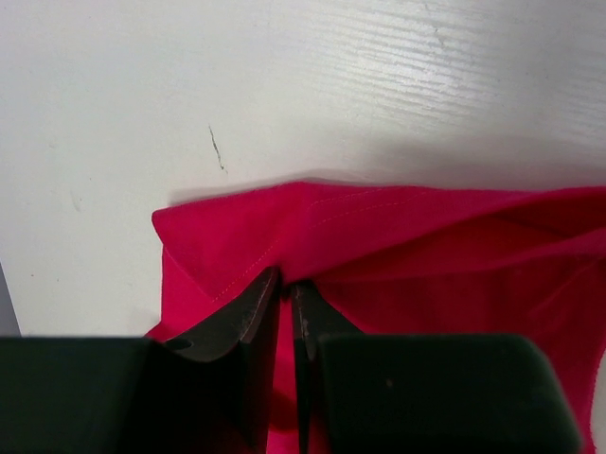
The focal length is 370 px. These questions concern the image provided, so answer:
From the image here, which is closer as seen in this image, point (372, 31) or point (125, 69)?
point (372, 31)

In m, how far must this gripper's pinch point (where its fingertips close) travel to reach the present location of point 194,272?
0.05

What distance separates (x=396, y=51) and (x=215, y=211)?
90 millimetres

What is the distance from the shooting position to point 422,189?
0.11 meters

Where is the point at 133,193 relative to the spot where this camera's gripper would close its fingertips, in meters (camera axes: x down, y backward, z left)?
(-0.036, -0.028, 0.075)

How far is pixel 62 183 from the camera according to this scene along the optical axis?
201 mm

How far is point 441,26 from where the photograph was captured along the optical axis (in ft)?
0.32

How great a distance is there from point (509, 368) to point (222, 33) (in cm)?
13.2

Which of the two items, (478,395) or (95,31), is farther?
(95,31)

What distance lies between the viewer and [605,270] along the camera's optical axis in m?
0.10

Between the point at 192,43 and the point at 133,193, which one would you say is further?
the point at 133,193

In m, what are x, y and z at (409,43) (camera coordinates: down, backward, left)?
(-0.053, -0.102, -0.031)

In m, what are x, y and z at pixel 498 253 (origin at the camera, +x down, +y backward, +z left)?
(0.006, -0.108, -0.058)

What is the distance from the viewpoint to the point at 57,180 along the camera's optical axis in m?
0.20

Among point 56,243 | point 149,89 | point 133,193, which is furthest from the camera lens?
point 56,243

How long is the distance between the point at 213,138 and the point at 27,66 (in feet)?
0.37

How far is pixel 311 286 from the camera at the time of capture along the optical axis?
0.12 meters

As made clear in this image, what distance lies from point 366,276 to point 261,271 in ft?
0.13

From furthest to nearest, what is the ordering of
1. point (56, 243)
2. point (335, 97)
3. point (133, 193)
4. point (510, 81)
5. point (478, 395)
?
point (56, 243) → point (133, 193) → point (335, 97) → point (510, 81) → point (478, 395)

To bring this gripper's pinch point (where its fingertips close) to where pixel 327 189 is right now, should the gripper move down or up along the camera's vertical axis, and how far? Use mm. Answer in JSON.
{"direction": "up", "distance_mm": 32}

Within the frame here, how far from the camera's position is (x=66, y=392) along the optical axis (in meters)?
0.03

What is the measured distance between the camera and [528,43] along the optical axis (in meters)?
0.09

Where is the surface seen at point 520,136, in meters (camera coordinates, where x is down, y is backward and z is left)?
(-0.026, -0.099, -0.060)

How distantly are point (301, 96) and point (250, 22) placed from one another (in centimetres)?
2.9

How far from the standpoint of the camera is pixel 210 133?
0.473 ft

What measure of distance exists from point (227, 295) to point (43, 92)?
0.14 meters

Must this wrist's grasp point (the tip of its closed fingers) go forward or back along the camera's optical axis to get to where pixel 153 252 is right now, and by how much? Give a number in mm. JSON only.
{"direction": "forward", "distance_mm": 38}
